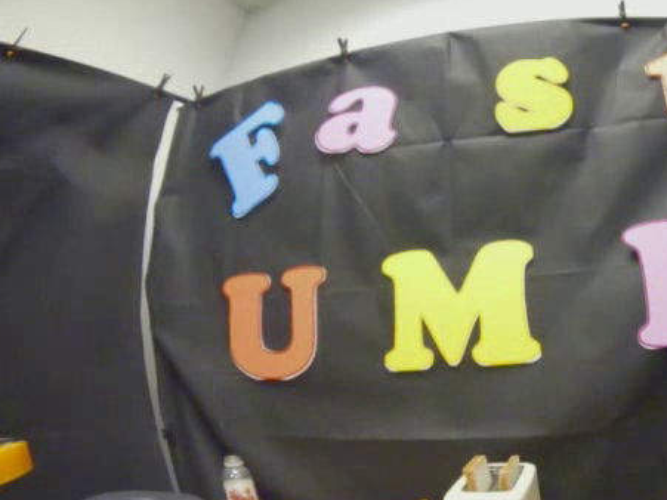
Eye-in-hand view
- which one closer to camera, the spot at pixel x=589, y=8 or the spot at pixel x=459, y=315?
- The spot at pixel x=459, y=315
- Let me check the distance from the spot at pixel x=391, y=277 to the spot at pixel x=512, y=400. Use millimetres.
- 433 millimeters
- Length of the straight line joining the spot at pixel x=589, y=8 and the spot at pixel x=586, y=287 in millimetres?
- 1061 millimeters
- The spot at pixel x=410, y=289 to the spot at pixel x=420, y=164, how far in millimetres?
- 365 millimeters
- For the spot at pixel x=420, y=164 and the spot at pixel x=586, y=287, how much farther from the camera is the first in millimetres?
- 302 millimeters
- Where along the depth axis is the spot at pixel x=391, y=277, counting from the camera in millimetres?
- 1142 millimeters
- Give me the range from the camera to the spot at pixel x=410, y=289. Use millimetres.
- 1107 millimeters
